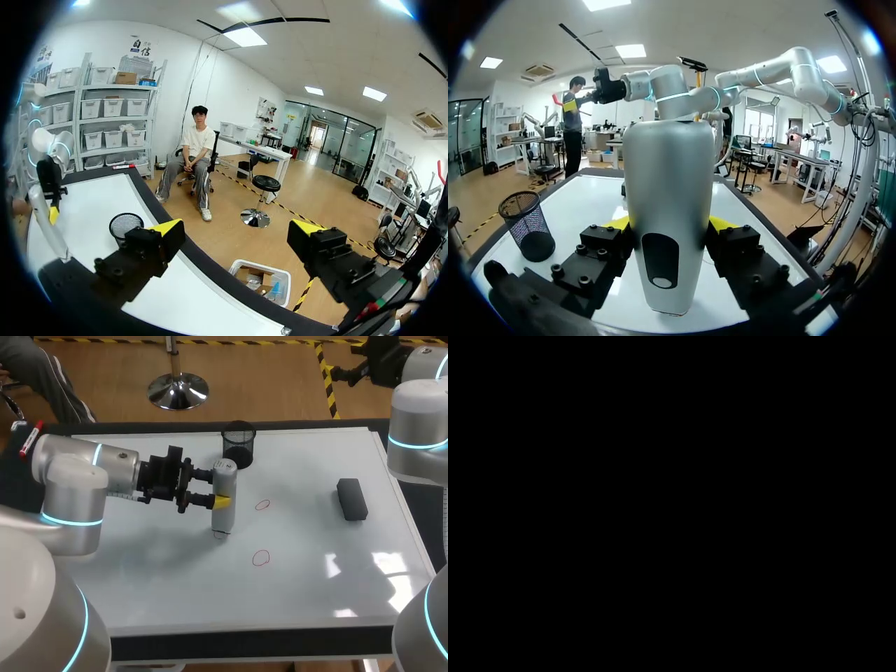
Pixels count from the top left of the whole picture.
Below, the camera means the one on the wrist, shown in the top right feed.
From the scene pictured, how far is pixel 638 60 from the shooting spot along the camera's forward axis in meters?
2.978

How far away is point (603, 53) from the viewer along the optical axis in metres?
2.353

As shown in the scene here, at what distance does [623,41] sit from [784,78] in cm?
291.0

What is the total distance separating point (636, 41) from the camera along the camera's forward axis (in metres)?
2.057

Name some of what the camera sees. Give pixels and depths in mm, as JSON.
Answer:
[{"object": "probe", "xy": [667, 161], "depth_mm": 70}]

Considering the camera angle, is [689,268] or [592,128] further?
[592,128]

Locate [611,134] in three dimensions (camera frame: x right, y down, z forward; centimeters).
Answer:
(-165.1, -78.4, 376.4)

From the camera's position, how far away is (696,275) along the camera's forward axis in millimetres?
94

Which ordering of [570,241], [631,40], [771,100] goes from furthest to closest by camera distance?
[771,100], [631,40], [570,241]

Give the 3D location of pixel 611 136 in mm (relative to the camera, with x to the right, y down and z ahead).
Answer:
(-1658, -721, 3738)

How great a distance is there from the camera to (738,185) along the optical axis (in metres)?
2.458

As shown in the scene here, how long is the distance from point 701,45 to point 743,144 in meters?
2.513

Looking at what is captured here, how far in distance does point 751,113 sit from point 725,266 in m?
6.231

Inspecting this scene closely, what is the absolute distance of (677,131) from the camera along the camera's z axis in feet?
0.221

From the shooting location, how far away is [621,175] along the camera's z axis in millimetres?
581

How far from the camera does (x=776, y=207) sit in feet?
5.777

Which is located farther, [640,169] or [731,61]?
[731,61]

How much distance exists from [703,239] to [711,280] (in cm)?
14.3
